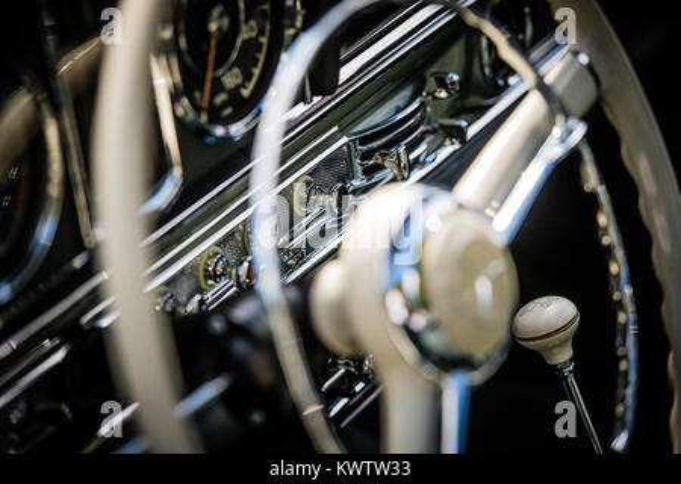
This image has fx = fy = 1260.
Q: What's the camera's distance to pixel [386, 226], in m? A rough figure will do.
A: Around 0.78 meters.
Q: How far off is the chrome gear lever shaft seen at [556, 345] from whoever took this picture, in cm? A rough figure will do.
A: Around 93 centimeters.
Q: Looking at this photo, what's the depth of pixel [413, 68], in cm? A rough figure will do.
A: Around 95 centimeters.
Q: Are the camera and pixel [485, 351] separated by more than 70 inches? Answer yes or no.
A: No.
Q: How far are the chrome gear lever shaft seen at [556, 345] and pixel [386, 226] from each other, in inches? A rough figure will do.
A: Around 8 inches.
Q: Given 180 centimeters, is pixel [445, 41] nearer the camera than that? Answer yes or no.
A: Yes.
